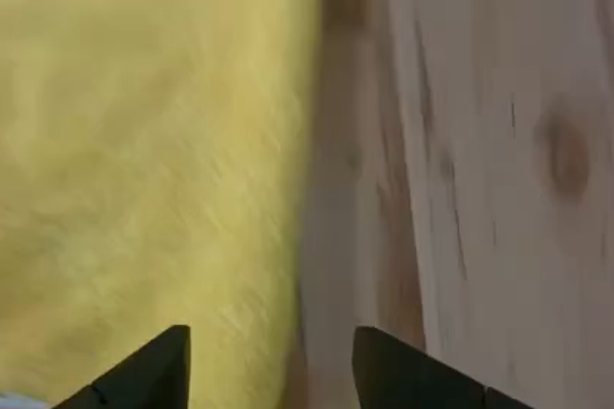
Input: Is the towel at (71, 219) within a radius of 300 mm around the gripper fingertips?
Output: Yes.
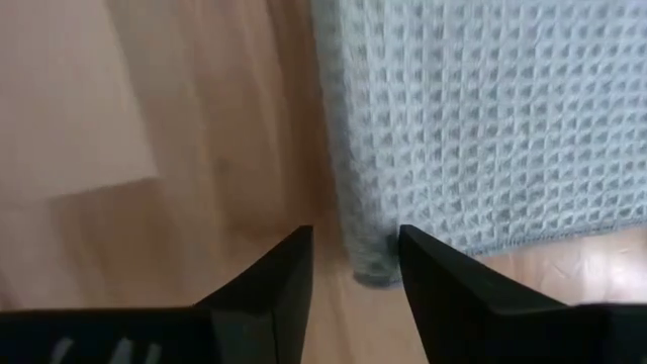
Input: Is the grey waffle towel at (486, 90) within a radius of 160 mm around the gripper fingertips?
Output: Yes.
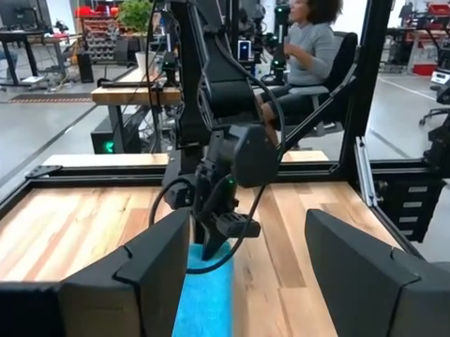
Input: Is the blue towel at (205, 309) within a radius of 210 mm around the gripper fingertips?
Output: No.
